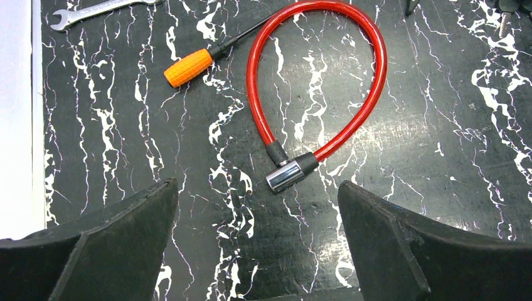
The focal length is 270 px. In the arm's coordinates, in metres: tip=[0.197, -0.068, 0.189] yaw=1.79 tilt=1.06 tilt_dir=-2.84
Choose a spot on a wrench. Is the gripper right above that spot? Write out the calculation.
Wrench: at (71, 17)
Going straight down, the gripper lands at: (279, 193)
Offset right in the image ≈ -0.308 m
Offset up in the image ≈ 0.261 m
Image right, in the arm's axes = (cos(yaw), sin(yaw)) = (cos(1.79), sin(1.79)) = (-0.217, 0.976)
Image up, in the arm's axes = (-sin(yaw), cos(yaw)) = (-0.976, -0.217)
Move = offset right × image right + offset up × image up = -0.308 × (-0.217, 0.976) + 0.261 × (-0.976, -0.217) = (-0.188, -0.357) m
Target = tip + move = (0.197, -0.068) + (-0.188, -0.357) = (0.009, -0.425) m
Distance to move = √((-0.188)² + (-0.357)²) = 0.403 m
Lined up (within 0.02 m)? 0.403 ≥ 0.02, so no
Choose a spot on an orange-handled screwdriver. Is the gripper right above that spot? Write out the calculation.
Orange-handled screwdriver: at (191, 66)
Going straight down, the gripper lands at: (279, 193)
Offset right in the image ≈ -0.107 m
Offset up in the image ≈ 0.157 m
Image right, in the arm's axes = (cos(yaw), sin(yaw)) = (cos(1.79), sin(1.79)) = (-0.217, 0.976)
Image up, in the arm's axes = (-sin(yaw), cos(yaw)) = (-0.976, -0.217)
Move = offset right × image right + offset up × image up = -0.107 × (-0.217, 0.976) + 0.157 × (-0.976, -0.217) = (-0.130, -0.139) m
Target = tip + move = (0.197, -0.068) + (-0.130, -0.139) = (0.067, -0.207) m
Distance to move = √((-0.130)² + (-0.139)²) = 0.190 m
Lined up (within 0.02 m)? 0.190 ≥ 0.02, so no
